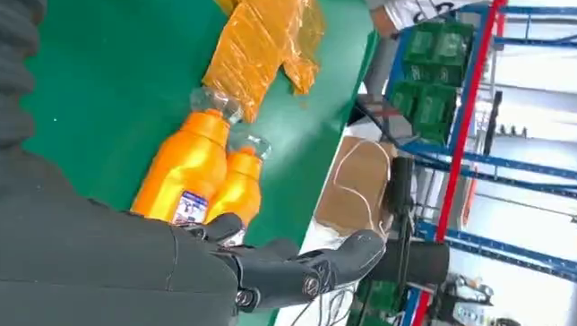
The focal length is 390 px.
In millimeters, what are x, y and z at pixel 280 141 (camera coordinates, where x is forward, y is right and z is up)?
(670, -13, 37)

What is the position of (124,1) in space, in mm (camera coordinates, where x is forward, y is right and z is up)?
(365, -156, 154)

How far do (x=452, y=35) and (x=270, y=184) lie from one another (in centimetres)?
285.3

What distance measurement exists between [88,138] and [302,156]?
0.443 metres

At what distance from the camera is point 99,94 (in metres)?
0.367

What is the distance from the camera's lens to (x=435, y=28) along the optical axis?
121.49 inches

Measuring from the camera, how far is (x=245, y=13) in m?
0.503

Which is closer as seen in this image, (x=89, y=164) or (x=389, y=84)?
(x=89, y=164)

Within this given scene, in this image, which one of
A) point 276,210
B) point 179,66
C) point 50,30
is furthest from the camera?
point 276,210

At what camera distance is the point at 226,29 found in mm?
480

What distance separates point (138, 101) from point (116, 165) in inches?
2.75

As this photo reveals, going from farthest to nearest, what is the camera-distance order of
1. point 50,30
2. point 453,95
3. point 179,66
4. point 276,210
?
1. point 453,95
2. point 276,210
3. point 179,66
4. point 50,30

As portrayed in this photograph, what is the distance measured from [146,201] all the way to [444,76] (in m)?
3.104

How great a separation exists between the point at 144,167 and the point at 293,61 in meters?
0.310

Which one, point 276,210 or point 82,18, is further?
point 276,210

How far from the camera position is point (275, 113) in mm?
634

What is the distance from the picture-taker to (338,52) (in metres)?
0.778

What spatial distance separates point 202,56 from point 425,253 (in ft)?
4.533

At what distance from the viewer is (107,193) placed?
0.399 m

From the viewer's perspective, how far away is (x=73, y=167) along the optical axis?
36.1 centimetres

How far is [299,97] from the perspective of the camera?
2.262 feet

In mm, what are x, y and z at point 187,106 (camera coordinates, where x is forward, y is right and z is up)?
(466, -121, 69)

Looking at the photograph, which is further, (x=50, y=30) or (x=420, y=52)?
(x=420, y=52)
